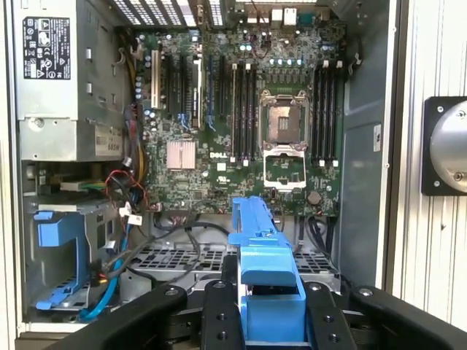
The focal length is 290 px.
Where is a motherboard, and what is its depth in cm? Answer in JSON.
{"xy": [241, 103], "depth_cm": 44.7}
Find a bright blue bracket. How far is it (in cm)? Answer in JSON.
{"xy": [57, 229], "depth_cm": 32.7}
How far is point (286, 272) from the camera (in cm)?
10.0
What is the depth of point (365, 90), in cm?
37.7
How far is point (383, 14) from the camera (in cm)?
31.8
